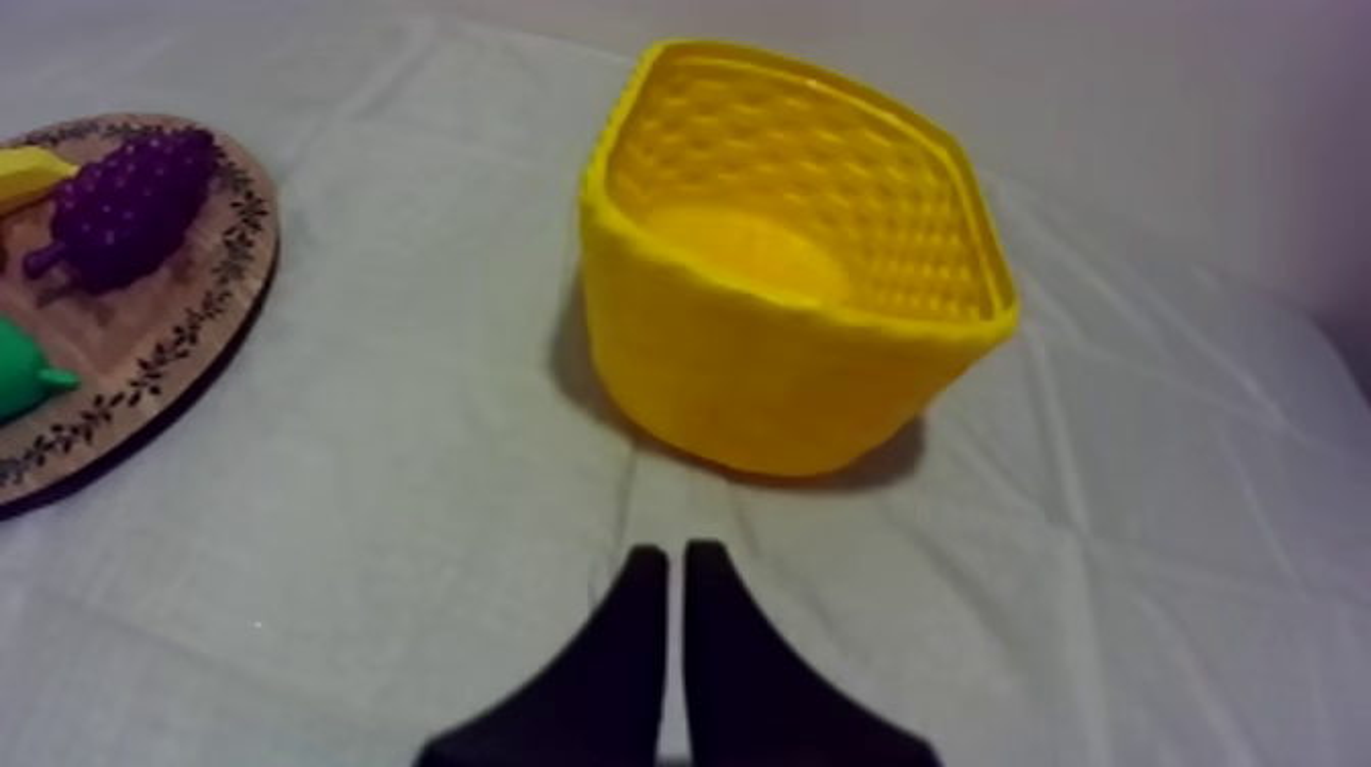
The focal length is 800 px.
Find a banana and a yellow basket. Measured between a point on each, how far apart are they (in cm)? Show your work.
Banana: at (45, 172), depth ≈ 32.5 cm
Yellow basket: at (739, 339), depth ≈ 27.5 cm
Difference in the image plane ≈ 40.5 cm
Depth difference = 32.5 - 27.5 = 5.0 cm
Distance = √(difference in the image plane² + depth difference²) = √(40.5² + 5.0²) = 40.8 cm
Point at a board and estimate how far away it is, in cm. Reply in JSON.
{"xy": [145, 339], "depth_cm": 29.1}
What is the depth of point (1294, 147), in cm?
58.4
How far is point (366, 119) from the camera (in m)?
0.453
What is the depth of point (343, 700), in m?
0.231
